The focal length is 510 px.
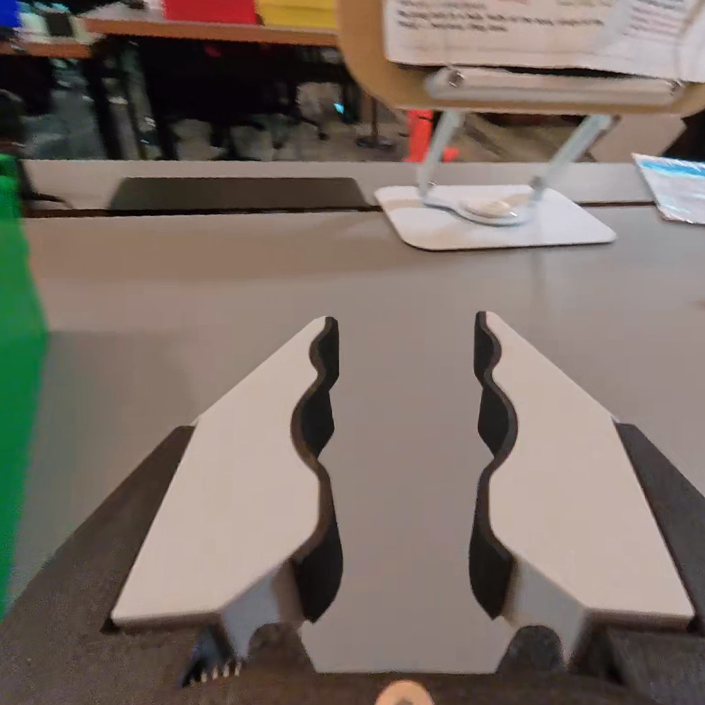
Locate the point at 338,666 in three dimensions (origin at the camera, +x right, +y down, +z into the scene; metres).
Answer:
(-0.004, 0.112, 0.177)

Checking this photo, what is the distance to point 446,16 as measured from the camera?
0.36m

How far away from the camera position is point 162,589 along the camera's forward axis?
0.07m

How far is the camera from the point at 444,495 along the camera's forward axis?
236 mm

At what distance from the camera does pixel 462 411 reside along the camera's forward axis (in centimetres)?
28.4

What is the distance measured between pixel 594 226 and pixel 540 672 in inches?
21.24

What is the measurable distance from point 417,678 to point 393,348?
288 mm

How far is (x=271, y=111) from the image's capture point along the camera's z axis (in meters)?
2.33

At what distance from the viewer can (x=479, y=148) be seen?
11.741 ft

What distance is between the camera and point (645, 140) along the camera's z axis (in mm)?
2426

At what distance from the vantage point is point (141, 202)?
1.756 feet

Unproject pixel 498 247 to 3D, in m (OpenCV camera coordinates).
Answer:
(0.142, -0.098, 0.470)

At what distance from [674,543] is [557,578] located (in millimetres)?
19

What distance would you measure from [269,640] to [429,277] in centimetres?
38.1

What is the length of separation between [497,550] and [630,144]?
3034 millimetres

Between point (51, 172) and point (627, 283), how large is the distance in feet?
1.98

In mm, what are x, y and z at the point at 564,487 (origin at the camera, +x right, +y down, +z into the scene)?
(34, 22, 76)

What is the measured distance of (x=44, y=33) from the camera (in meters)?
1.59
